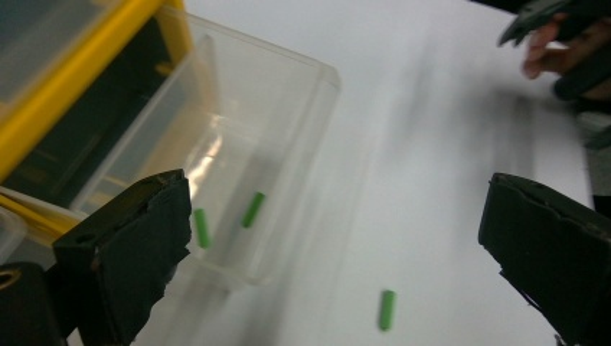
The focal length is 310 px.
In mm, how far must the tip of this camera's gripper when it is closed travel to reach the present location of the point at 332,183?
137

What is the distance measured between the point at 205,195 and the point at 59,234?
0.094m

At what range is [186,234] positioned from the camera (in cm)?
8.8

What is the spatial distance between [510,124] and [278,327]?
281mm

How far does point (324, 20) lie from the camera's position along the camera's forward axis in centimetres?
33.9

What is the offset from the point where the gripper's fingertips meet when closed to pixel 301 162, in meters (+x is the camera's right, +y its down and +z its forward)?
(-0.011, -0.012, 0.026)

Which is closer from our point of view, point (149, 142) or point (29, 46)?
point (29, 46)

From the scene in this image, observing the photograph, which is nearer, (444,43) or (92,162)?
(92,162)

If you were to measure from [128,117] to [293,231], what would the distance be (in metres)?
0.145

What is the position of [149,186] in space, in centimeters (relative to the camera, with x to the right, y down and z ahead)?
(-3.9, 0.3, 7.8)

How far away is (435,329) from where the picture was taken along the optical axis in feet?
0.687

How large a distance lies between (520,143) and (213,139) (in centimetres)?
28.0

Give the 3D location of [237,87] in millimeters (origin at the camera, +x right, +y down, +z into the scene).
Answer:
(-44, -56, 202)

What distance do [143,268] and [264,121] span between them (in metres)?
0.167

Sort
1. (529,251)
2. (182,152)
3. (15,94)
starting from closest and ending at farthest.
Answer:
(529,251) → (15,94) → (182,152)

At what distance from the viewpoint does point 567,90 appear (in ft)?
0.907

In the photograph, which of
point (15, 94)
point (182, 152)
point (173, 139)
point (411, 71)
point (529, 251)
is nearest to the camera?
point (529, 251)

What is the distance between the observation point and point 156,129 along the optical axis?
15.6cm

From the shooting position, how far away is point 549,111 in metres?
0.316

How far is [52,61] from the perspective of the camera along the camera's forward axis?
4.78 inches

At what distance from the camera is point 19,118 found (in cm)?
11.2

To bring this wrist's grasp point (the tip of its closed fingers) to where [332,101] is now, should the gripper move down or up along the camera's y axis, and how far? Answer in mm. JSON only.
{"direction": "up", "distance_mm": 46}

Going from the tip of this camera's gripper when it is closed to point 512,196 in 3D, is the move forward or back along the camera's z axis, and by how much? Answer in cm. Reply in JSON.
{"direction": "back", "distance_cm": 3.5}

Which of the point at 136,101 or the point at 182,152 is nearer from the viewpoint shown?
the point at 182,152

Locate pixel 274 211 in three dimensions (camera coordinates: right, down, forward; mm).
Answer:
(-23, 28, 234)

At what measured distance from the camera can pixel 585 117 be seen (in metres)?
0.319
